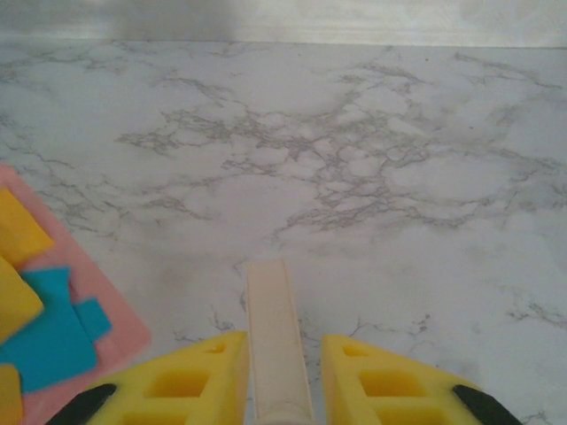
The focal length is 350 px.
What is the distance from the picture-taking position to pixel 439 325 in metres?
0.27

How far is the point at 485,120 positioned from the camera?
0.38 metres

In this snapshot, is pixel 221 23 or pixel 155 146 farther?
pixel 221 23

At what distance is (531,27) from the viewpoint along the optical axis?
0.42 metres

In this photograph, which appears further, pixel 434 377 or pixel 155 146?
pixel 155 146

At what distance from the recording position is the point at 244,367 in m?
0.09

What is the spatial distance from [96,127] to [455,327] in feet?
1.28

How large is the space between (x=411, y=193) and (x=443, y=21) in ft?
0.79

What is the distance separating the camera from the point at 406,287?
0.28 metres

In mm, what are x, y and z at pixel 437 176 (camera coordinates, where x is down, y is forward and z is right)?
(-38, 338, 150)

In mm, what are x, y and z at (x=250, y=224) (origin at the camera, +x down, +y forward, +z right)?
(8, 309, -29)

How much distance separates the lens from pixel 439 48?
0.44m

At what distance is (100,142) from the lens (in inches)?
14.03

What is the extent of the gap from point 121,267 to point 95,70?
26.7 centimetres

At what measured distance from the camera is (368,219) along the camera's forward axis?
31.3 centimetres

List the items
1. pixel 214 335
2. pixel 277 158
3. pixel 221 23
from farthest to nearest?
pixel 221 23
pixel 277 158
pixel 214 335

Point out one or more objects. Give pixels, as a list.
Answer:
- dustpan (114, 328)
- cream stick (276, 337)

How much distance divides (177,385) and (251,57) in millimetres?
424
